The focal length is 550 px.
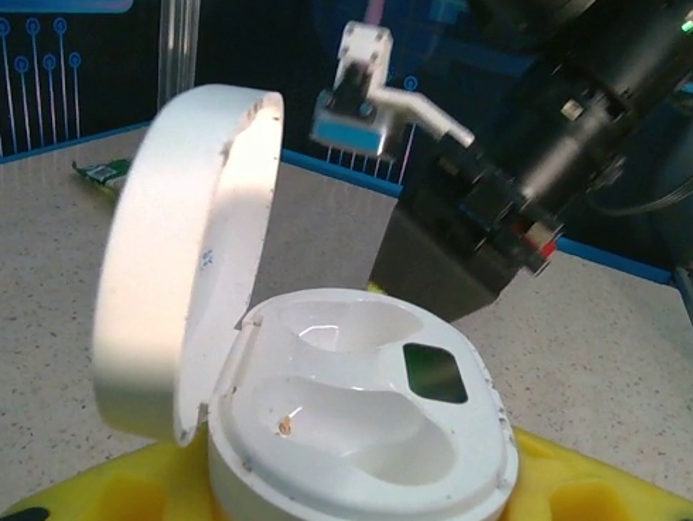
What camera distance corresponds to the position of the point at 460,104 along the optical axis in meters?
0.698

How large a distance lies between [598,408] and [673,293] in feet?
0.918

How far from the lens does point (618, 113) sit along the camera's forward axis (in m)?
0.230

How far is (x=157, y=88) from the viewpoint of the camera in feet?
2.658

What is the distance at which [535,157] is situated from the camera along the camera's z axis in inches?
9.14

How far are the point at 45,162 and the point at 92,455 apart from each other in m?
0.418

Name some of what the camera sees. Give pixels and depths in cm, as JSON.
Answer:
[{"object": "white case", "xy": [354, 517], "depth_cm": 5.4}]

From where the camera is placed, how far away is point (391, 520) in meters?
0.054

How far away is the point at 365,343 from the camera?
0.089 metres

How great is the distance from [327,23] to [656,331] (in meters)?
0.537

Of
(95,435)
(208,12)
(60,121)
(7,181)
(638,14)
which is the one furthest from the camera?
(208,12)

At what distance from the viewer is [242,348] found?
76mm

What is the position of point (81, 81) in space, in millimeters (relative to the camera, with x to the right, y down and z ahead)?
(-328, -221, 678)

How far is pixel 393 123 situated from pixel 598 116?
88mm

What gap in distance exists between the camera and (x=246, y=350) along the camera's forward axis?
7.6 cm

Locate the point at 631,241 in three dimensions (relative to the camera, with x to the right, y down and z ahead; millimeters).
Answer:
(358, -24, 684)

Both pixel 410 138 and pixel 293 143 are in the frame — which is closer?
pixel 410 138
